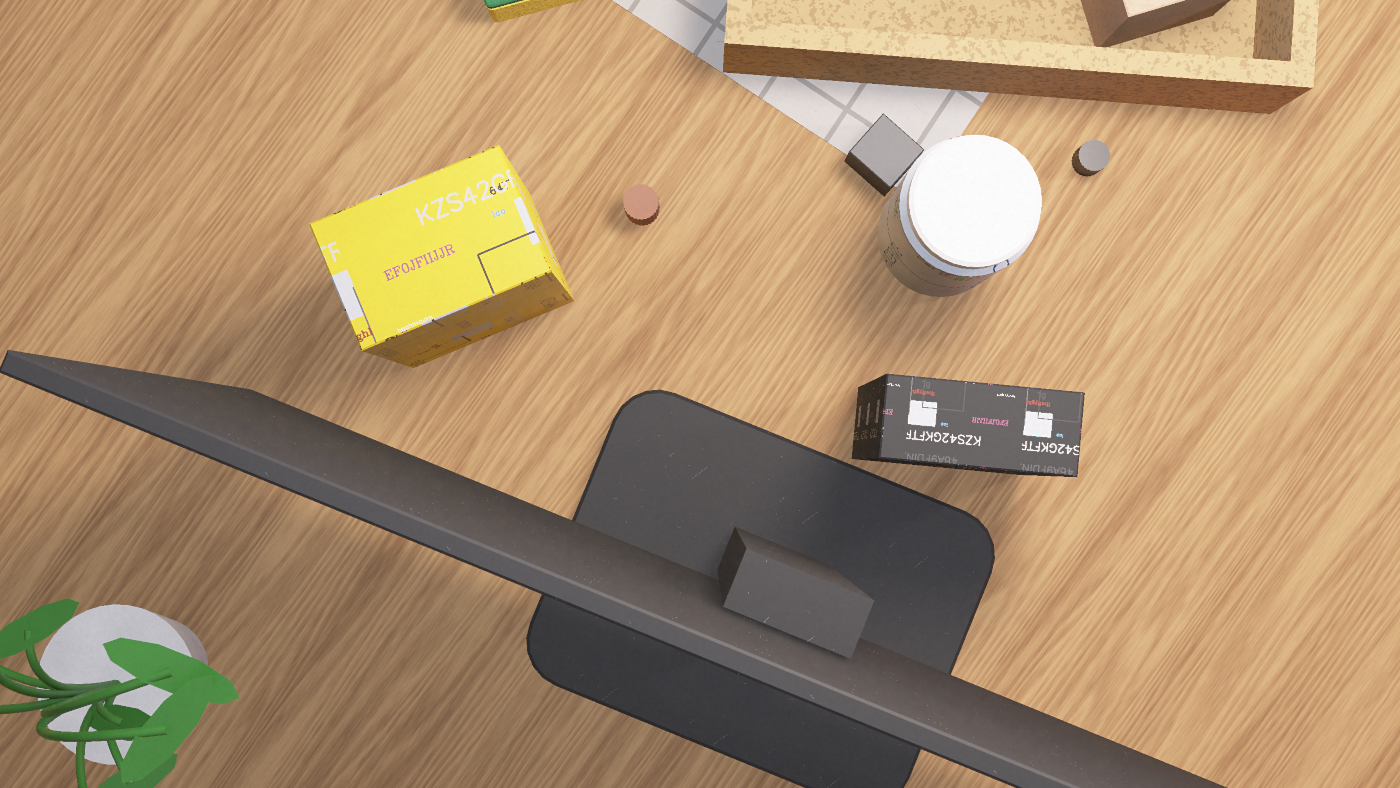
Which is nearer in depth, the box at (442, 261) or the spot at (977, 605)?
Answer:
the box at (442, 261)
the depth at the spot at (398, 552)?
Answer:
1.060 m
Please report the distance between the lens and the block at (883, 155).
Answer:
1.032 m
